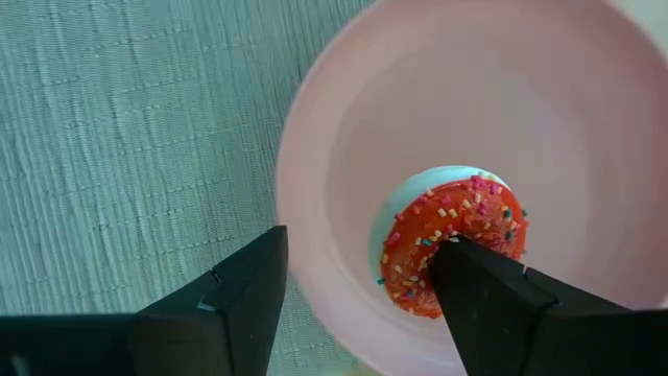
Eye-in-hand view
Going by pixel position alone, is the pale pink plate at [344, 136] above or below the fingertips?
Above

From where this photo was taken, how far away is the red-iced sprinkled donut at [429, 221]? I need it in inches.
3.6 in

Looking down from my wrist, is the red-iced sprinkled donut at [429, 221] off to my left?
No

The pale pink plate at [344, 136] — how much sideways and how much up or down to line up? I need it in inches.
0.2 in to the left, 0.8 in up

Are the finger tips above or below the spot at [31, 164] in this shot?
Below

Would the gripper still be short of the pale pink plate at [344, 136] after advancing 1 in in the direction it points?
Yes

